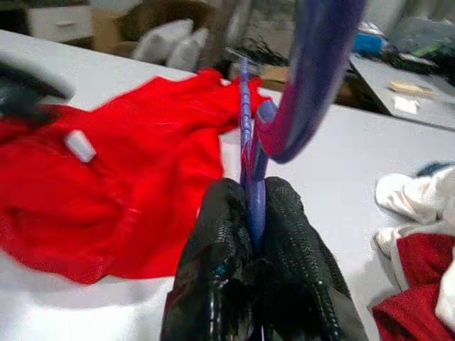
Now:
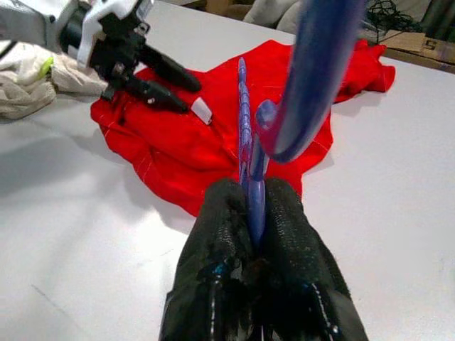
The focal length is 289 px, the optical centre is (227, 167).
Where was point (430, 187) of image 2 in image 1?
[314, 202]
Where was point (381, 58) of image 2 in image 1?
[260, 89]
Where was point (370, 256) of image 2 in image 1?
hidden
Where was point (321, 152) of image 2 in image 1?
hidden
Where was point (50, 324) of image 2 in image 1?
out of view
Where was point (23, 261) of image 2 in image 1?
out of view
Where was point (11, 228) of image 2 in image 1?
out of view
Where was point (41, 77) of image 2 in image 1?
out of view
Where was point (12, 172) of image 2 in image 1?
out of view
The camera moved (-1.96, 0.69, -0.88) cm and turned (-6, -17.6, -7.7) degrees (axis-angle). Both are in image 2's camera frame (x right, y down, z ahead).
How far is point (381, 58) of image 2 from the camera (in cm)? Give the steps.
Same point in image 1: (260, 89)
Lens distortion: small
Corrected for the turn = (260, 89) rotated by (6, 17.6, 7.7) degrees = (374, 58)
Disparity in x = 374 - 381 = -7 px, too small to triangulate
Depth by eye ≈ 56.0 cm
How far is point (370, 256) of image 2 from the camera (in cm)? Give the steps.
Same point in image 1: hidden, so can't triangulate
Depth by eye ≈ 23.4 cm
